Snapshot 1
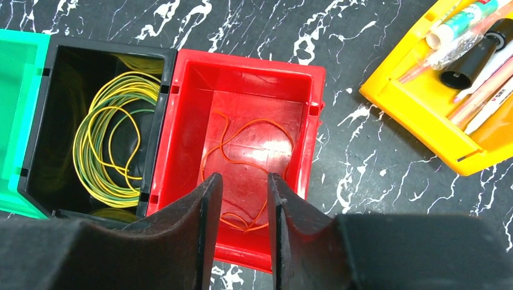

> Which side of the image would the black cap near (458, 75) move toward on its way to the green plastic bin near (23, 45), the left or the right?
left
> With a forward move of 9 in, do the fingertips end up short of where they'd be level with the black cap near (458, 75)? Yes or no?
no
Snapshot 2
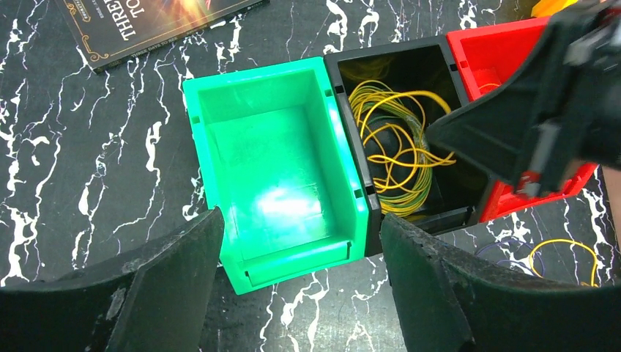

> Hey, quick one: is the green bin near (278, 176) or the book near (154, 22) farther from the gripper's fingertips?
the book
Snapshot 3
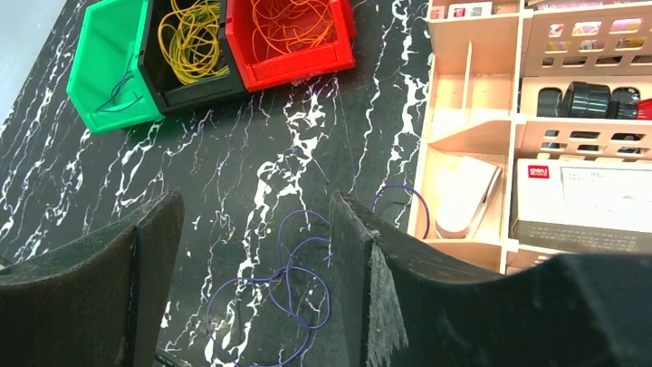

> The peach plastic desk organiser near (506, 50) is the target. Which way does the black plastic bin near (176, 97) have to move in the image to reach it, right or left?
right
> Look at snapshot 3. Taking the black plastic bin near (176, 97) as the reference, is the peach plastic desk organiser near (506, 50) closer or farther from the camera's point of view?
closer
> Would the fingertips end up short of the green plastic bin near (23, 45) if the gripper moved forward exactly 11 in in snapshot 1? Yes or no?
no
